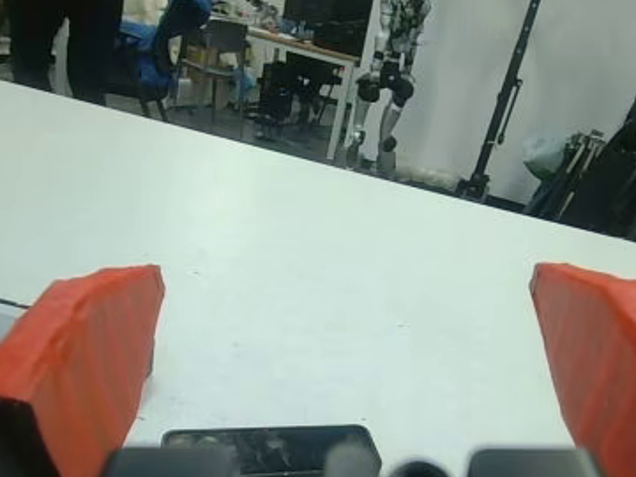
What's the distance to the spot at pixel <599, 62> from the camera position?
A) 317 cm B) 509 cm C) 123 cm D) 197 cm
A

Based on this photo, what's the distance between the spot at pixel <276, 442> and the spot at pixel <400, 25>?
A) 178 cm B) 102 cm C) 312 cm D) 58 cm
C

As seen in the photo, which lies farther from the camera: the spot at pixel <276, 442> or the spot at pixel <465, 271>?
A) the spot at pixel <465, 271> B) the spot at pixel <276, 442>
A

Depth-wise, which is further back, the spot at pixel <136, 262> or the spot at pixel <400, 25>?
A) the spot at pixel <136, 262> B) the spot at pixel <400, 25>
B

